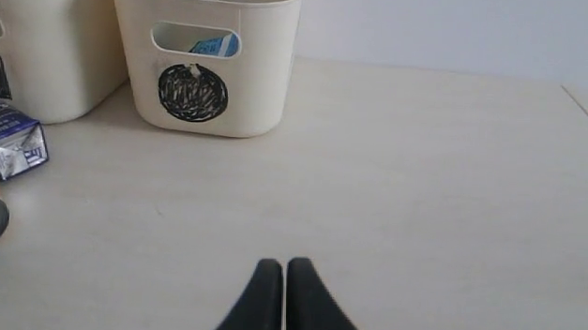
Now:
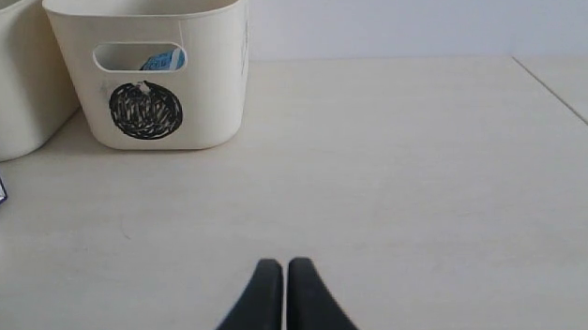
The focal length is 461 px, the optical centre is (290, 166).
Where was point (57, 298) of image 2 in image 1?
[88, 264]
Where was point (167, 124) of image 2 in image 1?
[211, 108]
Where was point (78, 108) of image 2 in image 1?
[125, 81]
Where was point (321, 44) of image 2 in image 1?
[369, 49]
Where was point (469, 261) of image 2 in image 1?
[498, 288]
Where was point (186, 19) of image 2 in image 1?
[246, 8]
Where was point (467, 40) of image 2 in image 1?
[519, 64]
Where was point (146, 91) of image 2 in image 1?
[196, 74]
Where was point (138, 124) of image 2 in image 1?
[183, 105]
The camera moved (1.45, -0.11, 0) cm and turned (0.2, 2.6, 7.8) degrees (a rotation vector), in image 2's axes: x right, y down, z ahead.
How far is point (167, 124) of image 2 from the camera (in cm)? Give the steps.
Same point in image 1: (211, 108)
Lens distortion: small
With the camera's turn undone = (211, 108) rotated by (-0.2, -2.6, -7.8) degrees = (182, 122)
Disparity in x = 182 - 167 = 15 px
Pixels from centre = 182 - 290 = -108 px
Depth = (focal length * move right - pixels from centre * move ahead) / disparity = (461 * 1.45 - (-108) * 0) / 15 = (668.45 - 0) / 15 = 668.45 / 15 = 44.6 cm
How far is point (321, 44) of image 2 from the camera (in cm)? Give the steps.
Same point in image 1: (369, 49)
Lens distortion: small
With the camera's turn undone = (369, 49) rotated by (-0.2, -2.6, -7.8) degrees = (331, 43)
Disparity in x = 331 - 321 = 10 px
Pixels from centre = 331 - 290 = 41 px
Depth = (focal length * move right - pixels from centre * move ahead) / disparity = (461 * 1.45 - 41 * 0) / 10 = (668.45 - 0) / 10 = 668.45 / 10 = 66.8 cm
